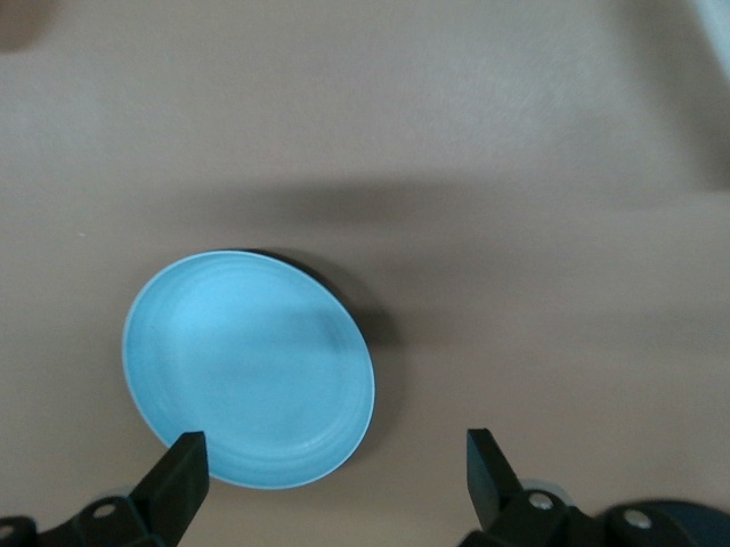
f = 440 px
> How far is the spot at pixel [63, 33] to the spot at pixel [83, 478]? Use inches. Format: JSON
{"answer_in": 15.4}
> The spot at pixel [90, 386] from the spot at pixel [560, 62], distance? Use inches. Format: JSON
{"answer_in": 17.7}
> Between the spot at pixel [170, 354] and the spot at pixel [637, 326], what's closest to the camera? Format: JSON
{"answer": "spot at pixel [637, 326]"}
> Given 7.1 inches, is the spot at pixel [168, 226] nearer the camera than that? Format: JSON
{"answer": false}
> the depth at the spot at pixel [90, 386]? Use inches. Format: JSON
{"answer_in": 15.5}
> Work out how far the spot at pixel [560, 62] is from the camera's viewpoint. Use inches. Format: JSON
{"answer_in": 10.4}
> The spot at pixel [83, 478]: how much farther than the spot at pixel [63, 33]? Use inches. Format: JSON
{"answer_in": 4.6}
